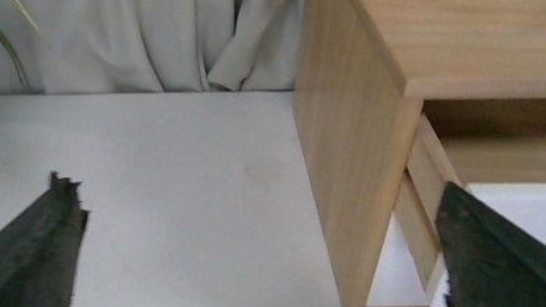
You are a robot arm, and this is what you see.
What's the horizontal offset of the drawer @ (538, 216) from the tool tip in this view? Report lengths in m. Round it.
To line the gripper up with the drawer @ (538, 216), it needs to move 0.14 meters right.
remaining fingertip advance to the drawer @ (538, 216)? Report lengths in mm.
Along where the gripper points, the separation between its tips and the drawer @ (538, 216) is 104 millimeters.
